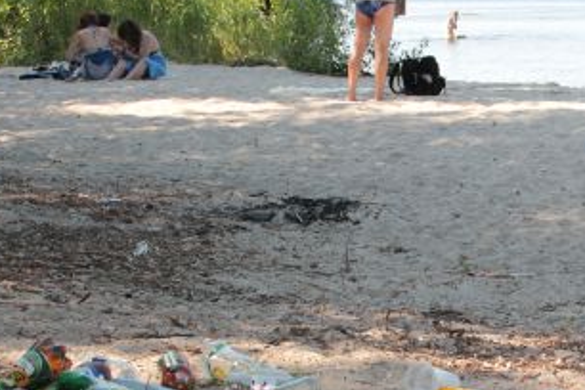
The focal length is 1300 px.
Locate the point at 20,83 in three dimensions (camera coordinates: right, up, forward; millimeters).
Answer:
(-3150, 1289, 15227)

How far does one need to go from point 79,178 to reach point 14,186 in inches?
24.4

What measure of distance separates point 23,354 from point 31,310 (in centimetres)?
110

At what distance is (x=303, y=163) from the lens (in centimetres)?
1036

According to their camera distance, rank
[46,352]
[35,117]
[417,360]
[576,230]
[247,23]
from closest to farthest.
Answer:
1. [46,352]
2. [417,360]
3. [576,230]
4. [35,117]
5. [247,23]

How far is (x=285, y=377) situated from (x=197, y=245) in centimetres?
291

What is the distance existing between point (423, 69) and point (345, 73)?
3465mm

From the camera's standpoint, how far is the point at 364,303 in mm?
6698

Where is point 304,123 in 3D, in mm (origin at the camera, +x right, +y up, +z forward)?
(115, 656, 12036)

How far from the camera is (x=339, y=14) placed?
1907 centimetres

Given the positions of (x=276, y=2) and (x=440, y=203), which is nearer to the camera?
(x=440, y=203)

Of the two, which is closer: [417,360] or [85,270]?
[417,360]

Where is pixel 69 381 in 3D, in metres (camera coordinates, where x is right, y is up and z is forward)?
(-0.72, -0.60, 4.18)

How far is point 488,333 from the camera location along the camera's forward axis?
20.5 feet

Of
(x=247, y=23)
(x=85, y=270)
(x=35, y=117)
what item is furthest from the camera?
(x=247, y=23)

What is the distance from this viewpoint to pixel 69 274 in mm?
6722

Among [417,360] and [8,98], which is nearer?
[417,360]

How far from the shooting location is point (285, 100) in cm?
1353

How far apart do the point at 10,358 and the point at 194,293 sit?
68.7 inches

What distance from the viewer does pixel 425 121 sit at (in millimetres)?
12054

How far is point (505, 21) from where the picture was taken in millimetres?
59003

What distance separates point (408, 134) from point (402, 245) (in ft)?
11.4

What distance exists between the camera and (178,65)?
17.4m
